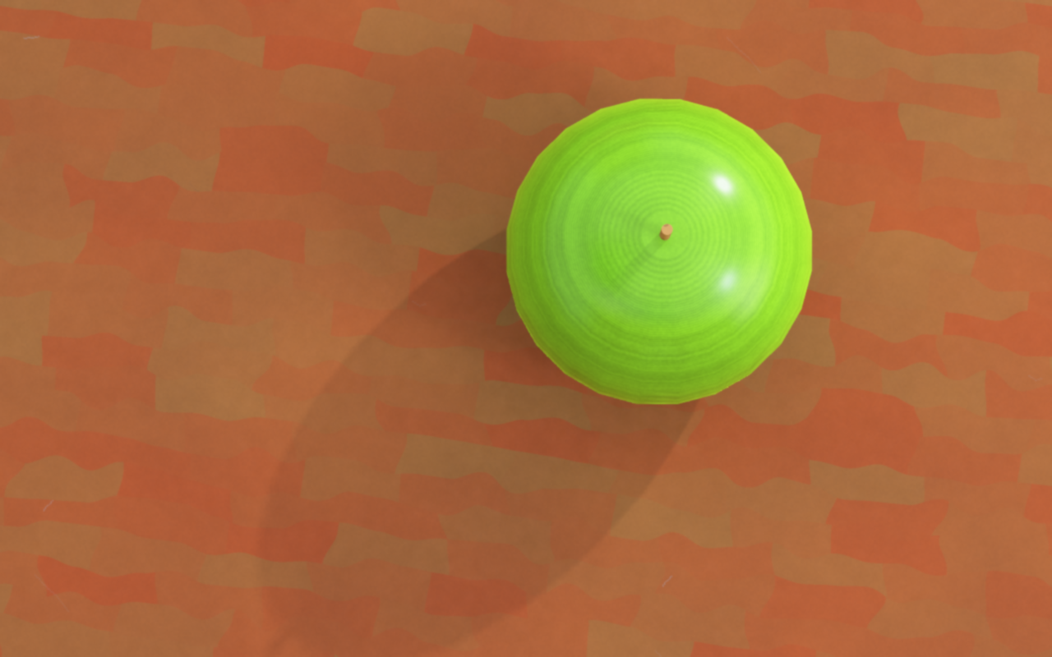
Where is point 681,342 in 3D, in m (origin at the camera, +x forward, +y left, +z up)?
(0.632, -0.036, -0.003)

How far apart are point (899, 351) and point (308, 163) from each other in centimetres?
15.6

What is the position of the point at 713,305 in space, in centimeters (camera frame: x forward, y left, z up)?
(63.0, -4.3, 0.5)

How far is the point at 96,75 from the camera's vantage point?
699mm

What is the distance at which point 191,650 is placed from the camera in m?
0.69

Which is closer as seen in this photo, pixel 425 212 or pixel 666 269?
pixel 666 269

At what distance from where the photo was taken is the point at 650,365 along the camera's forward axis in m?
0.64

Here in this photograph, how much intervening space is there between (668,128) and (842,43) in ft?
0.27

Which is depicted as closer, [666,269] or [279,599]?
[666,269]

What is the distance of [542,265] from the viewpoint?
2.093 feet

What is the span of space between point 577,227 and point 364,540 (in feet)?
0.35

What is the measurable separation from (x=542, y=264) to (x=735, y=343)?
0.05 metres

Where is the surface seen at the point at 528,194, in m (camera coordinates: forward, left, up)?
(0.647, -0.001, 0.031)

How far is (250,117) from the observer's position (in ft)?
2.29

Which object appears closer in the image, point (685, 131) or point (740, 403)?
point (685, 131)

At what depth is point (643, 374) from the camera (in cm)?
63.9

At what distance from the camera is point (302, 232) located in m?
0.69

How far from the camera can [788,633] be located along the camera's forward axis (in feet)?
2.25

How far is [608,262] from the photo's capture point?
629mm

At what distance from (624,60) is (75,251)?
0.15 metres
